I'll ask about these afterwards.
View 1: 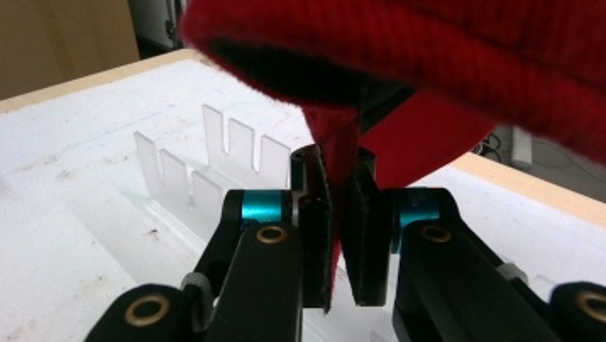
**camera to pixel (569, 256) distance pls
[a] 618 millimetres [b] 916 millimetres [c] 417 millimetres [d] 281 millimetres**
d

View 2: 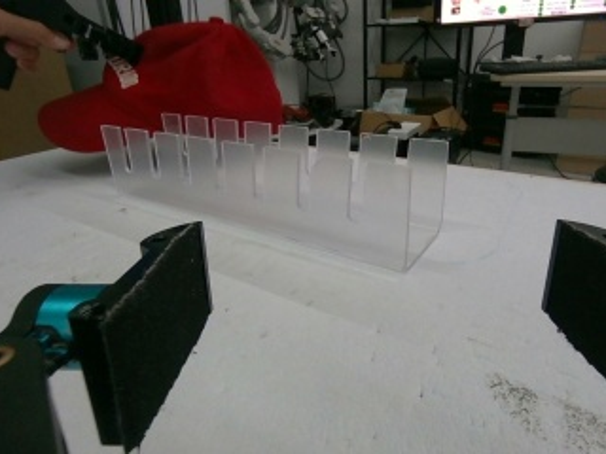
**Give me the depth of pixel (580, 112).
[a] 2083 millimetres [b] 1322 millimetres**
a

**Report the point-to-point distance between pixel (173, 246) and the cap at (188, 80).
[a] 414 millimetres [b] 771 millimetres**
a

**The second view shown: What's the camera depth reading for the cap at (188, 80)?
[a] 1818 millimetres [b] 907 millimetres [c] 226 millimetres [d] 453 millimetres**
d

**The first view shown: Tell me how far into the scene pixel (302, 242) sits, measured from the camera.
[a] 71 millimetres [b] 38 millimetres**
a

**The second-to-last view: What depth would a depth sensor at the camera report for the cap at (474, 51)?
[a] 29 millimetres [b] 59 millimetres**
b

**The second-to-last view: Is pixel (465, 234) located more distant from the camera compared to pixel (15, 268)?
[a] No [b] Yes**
a

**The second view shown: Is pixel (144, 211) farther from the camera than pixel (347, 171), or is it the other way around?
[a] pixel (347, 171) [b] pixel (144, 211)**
b

